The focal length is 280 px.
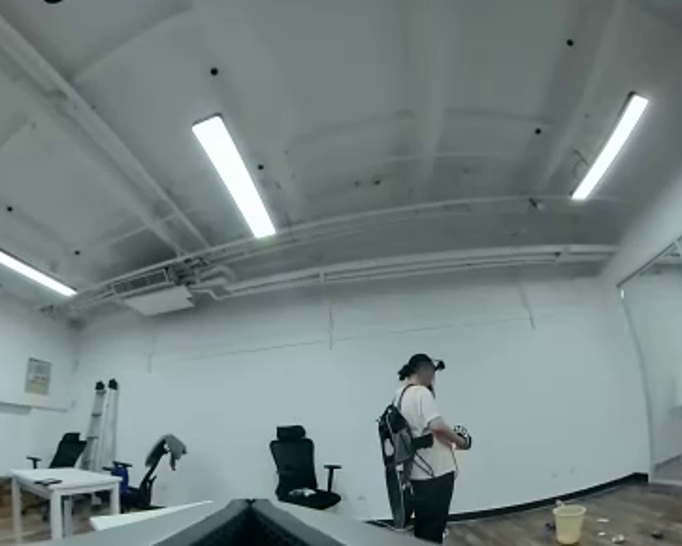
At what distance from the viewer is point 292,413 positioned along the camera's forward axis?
2.848m

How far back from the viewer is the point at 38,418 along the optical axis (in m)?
2.106

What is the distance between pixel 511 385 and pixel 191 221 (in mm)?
4046

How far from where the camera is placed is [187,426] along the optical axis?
272.7 cm

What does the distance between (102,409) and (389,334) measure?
3896 mm

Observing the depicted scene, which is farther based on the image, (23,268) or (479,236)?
(479,236)

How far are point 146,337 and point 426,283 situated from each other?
12.617ft

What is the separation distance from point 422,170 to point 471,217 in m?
1.010

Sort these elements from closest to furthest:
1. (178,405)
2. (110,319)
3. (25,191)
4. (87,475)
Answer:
(87,475)
(25,191)
(178,405)
(110,319)

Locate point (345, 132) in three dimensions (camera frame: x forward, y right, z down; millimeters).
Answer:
(2834, 90, -1355)

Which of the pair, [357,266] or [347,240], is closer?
[357,266]

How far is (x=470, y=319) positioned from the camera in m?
3.350

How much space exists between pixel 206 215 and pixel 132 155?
1138 millimetres

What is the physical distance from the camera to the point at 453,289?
11.629 ft

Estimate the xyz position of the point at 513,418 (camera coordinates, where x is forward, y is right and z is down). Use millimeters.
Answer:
(2789, 1982, 1424)

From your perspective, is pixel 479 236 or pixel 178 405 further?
pixel 479 236

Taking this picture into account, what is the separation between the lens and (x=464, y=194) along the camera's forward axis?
151.82 inches

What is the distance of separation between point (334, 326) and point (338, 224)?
1.162 m

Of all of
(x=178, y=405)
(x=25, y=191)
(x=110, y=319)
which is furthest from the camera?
(x=110, y=319)

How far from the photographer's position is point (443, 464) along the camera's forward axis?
156.0cm

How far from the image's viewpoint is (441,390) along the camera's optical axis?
2959 mm

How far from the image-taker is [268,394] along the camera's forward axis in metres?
2.955

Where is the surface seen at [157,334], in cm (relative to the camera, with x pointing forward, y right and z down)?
(334.8, -253.6, 75.3)
